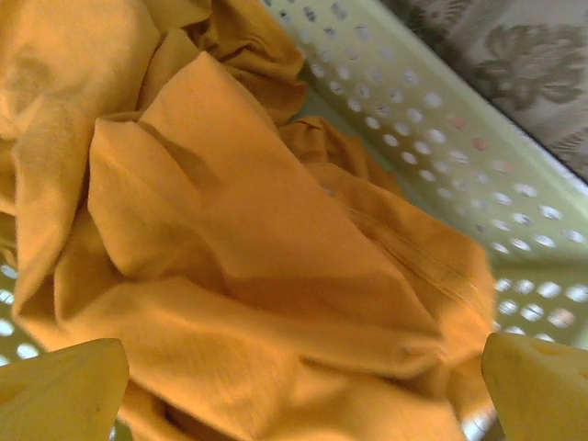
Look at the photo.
[request] Is the separation between the basket wall near 432,119 and the camera under 120 mm?
[reply] No
[request] I'd like the distance from the camera to the shirt near 257,257.
[reply] Approx. 115 mm
[request] Is it the spot at pixel 35,197 or the spot at pixel 481,382 that's closer to the camera?
[reply] The spot at pixel 35,197
